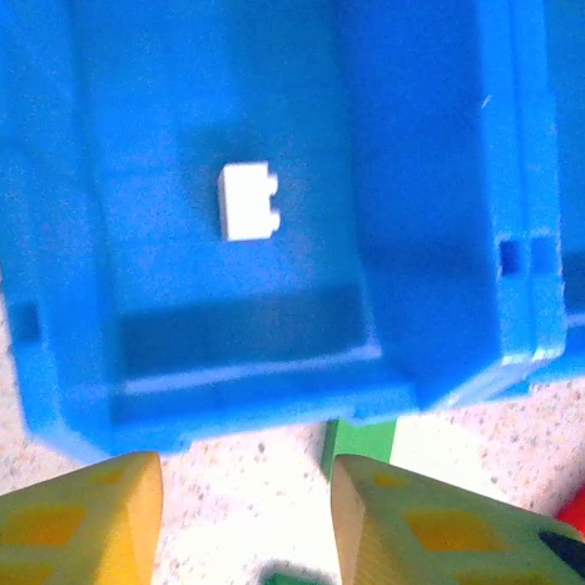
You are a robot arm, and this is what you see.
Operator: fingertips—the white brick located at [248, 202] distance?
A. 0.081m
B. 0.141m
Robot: B
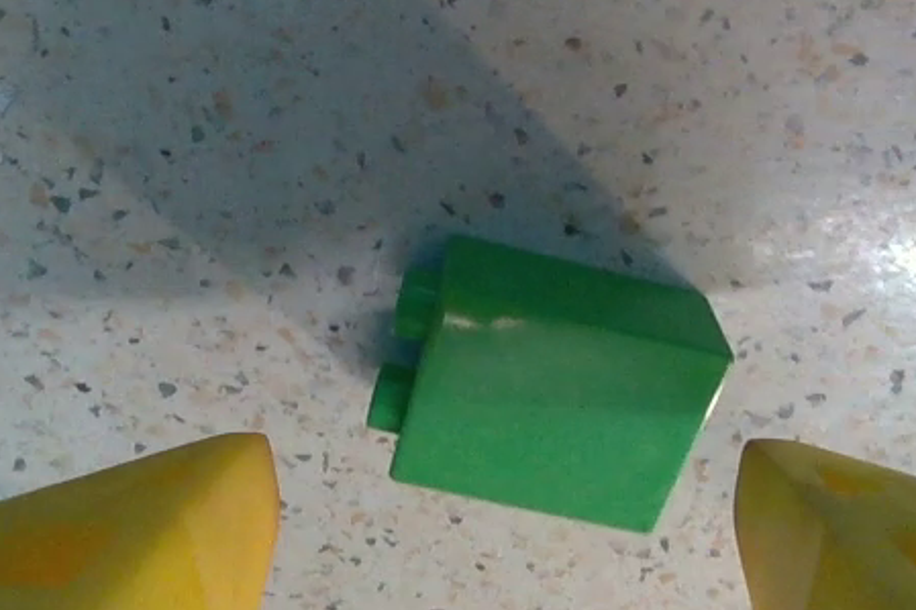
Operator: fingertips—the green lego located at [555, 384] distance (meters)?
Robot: 0.014m
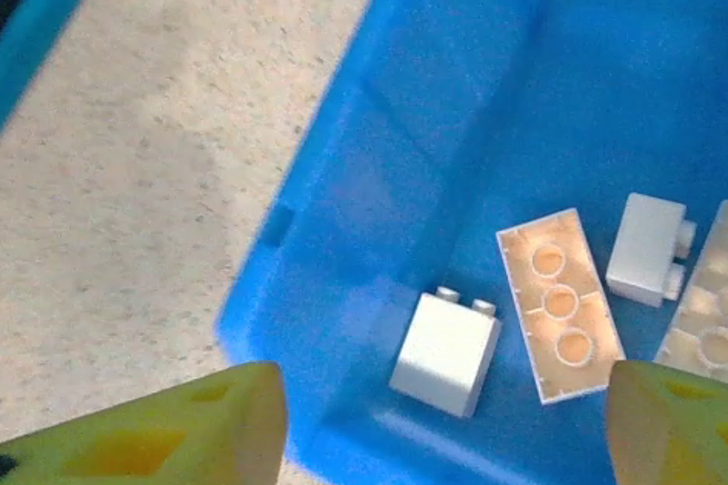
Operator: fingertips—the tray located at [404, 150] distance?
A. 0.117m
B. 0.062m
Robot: A
